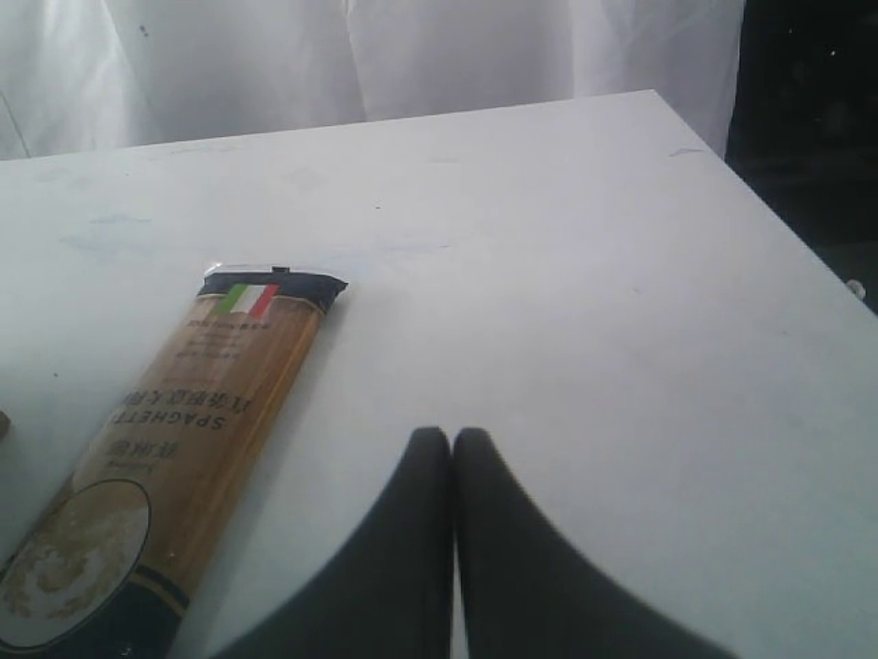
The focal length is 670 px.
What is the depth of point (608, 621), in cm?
6.2
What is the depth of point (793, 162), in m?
2.173
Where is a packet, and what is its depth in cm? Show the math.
Pixel: (194, 440)
Edge pixels: (100, 434), (236, 501)
Apparent size = sqrt((236 - 100)^2 + (501 - 434)^2) = 152 px
Actual size ≈ 7.5 cm
Distance from the camera = focal length * actual size / apparent size = 670 * 7.5 / 152 = 33.1 cm
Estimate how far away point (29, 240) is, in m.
0.554
